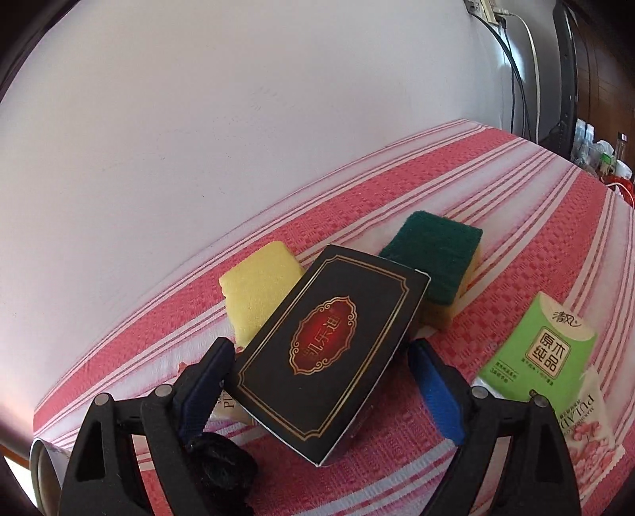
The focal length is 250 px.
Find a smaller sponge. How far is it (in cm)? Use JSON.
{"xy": [258, 283], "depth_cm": 15.9}
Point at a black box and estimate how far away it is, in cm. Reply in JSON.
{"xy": [305, 377], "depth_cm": 9.5}
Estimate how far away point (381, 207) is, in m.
0.221
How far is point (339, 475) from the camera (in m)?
0.095
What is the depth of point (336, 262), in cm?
12.8
